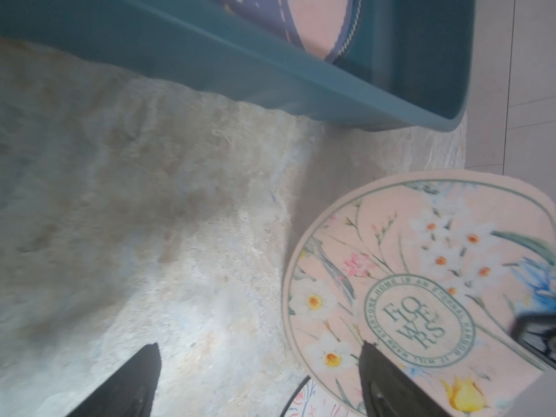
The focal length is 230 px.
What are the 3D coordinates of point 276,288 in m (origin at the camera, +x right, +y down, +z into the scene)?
(-0.002, 0.055, 0.169)

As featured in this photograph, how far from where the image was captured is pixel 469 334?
0.149 metres

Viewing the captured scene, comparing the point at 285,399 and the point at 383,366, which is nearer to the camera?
the point at 383,366

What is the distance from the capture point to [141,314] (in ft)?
0.367

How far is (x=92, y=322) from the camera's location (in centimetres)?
9.9

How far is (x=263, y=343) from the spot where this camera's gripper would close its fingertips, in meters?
0.080

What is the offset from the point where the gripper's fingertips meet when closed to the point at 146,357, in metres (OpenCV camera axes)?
(-0.040, -0.004, -0.016)

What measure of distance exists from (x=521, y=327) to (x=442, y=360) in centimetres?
4.6

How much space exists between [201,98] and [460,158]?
19.32 inches

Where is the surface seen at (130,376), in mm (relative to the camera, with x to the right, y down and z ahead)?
(-46, 49, 69)

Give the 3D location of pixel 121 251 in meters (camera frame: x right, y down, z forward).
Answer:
(-0.074, 0.019, 0.105)

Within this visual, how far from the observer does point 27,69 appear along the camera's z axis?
83mm

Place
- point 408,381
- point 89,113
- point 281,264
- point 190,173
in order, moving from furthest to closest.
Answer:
point 281,264
point 190,173
point 89,113
point 408,381

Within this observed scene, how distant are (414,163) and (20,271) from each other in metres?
0.366

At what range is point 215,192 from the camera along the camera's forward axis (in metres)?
0.135

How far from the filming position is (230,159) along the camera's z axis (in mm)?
140

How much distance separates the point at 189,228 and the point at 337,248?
93mm

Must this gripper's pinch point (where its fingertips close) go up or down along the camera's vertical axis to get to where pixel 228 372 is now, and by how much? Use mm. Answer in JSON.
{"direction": "down", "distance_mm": 47}

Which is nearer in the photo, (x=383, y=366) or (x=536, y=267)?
(x=383, y=366)

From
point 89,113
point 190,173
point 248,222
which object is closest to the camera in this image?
point 89,113

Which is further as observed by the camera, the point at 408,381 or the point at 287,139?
the point at 287,139

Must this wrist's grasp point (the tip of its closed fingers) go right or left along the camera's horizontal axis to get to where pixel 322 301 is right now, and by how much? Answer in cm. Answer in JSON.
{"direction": "right", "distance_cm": 3.7}

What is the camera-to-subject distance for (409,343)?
16.1cm

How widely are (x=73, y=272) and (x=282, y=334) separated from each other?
138 millimetres

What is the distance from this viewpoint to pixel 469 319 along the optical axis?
147mm

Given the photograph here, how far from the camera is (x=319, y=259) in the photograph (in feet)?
0.518

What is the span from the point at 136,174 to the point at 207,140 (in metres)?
0.041
